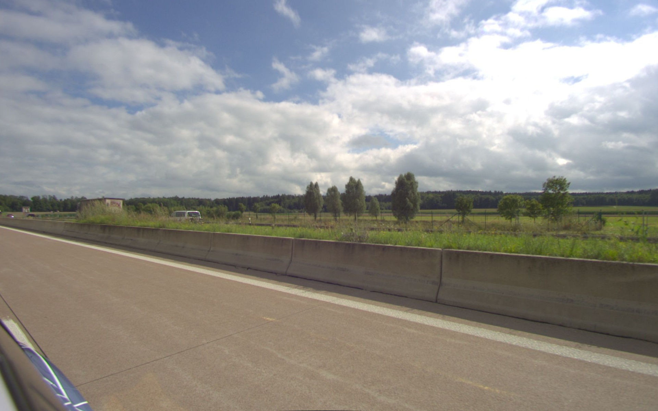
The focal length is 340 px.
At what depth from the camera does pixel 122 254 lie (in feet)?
38.4

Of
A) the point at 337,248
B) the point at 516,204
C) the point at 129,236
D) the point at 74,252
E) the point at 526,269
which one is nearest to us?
the point at 526,269

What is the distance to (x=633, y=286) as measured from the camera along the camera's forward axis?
396 cm

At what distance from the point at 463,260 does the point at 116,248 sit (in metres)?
13.8

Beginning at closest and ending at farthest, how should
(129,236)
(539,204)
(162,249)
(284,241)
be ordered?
1. (284,241)
2. (162,249)
3. (129,236)
4. (539,204)

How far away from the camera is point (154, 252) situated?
12.2m

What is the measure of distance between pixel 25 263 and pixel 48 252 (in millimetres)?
3266

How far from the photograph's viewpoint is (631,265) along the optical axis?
4012 millimetres

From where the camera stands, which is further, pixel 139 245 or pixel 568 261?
pixel 139 245

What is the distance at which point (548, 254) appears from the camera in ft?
15.4

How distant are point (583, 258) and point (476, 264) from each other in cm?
128

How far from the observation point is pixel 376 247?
6242mm

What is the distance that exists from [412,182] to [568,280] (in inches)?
2986

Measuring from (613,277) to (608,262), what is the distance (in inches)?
7.2

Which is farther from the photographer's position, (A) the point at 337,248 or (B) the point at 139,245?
(B) the point at 139,245

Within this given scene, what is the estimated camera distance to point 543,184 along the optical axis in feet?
152

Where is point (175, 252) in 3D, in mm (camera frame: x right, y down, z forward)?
(-4861, 1525, 11215)

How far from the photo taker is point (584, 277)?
4.29 m

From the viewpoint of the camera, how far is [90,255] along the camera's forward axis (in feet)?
38.4

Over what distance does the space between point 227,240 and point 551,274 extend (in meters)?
7.51

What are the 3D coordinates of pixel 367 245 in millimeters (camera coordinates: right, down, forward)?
(821, 750, 6381)

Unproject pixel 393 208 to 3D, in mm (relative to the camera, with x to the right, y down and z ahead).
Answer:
(15976, 914, 78932)

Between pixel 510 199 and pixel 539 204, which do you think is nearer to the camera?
pixel 539 204
